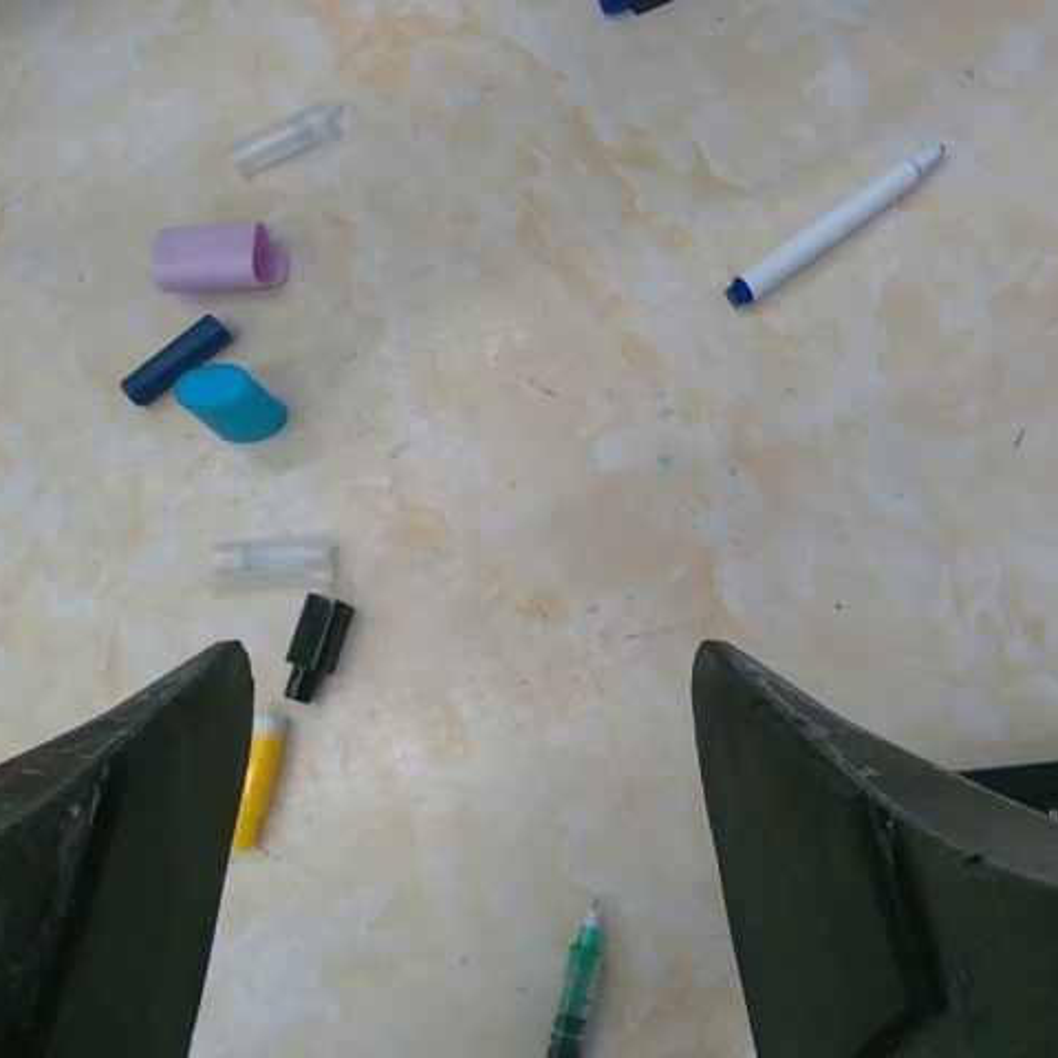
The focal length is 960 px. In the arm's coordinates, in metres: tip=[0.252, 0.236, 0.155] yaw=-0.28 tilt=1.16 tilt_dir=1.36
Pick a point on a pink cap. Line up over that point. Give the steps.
Pink cap: at (208, 258)
Spot straight below the gripper: (549, 738)
Offset right in the image ≈ -0.114 m
Offset up in the image ≈ 0.161 m
Image right, in the arm's axes = (cos(yaw), sin(yaw)) = (cos(-0.28), sin(-0.28)) = (0.961, -0.276)
Image up, in the arm's axes = (-sin(yaw), cos(yaw)) = (0.276, 0.961)
Move = offset right · image right + offset up · image up = -0.114 · (0.961, -0.276) + 0.161 · (0.276, 0.961) = (-0.065, 0.186) m
Goal = tip + move = (0.252, 0.236) + (-0.065, 0.186) = (0.187, 0.422) m
Distance to move = √((-0.065)² + 0.186²) = 0.197 m
Lined up before moving (within 0.02 m)? 0.197 ≥ 0.02, so no
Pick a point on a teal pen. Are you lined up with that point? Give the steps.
Teal pen: at (585, 953)
Spot straight below the gripper: (549, 738)
Offset right in the image ≈ 0.010 m
Offset up in the image ≈ -0.060 m
Image right, in the arm's axes = (cos(yaw), sin(yaw)) = (cos(-0.28), sin(-0.28)) = (0.961, -0.276)
Image up, in the arm's axes = (-sin(yaw), cos(yaw)) = (0.276, 0.961)
Move = offset right · image right + offset up · image up = 0.010 · (0.961, -0.276) + (-0.060) · (0.276, 0.961) = (-0.007, -0.060) m
Goal = tip + move = (0.252, 0.236) + (-0.007, -0.060) = (0.245, 0.176) m
Distance to move = √((-0.007)² + (-0.060)²) = 0.060 m
Lined up (within 0.02 m)? 0.060 ≥ 0.02, so no
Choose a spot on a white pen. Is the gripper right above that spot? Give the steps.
White pen: at (898, 181)
Spot straight below the gripper: (549, 738)
Offset right in the image ≈ 0.116 m
Offset up in the image ≈ 0.173 m
Image right, in the arm's axes = (cos(yaw), sin(yaw)) = (cos(-0.28), sin(-0.28)) = (0.961, -0.276)
Image up, in the arm's axes = (-sin(yaw), cos(yaw)) = (0.276, 0.961)
Move = offset right · image right + offset up · image up = 0.116 · (0.961, -0.276) + 0.173 · (0.276, 0.961) = (0.159, 0.134) m
Goal = tip + move = (0.252, 0.236) + (0.159, 0.134) = (0.411, 0.370) m
Distance to move = √(0.159² + 0.134²) = 0.208 m
Lined up (within 0.02 m)? 0.208 ≥ 0.02, so no
